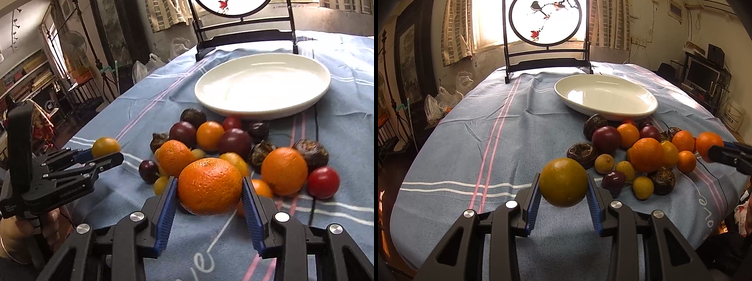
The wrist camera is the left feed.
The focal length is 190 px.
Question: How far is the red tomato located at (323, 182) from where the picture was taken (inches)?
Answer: 5.6 inches.

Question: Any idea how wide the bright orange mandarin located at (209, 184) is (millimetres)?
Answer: 39 millimetres.

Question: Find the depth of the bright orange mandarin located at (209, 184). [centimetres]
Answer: 10.3 centimetres.

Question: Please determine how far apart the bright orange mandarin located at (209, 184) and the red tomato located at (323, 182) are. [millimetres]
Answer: 109 millimetres.

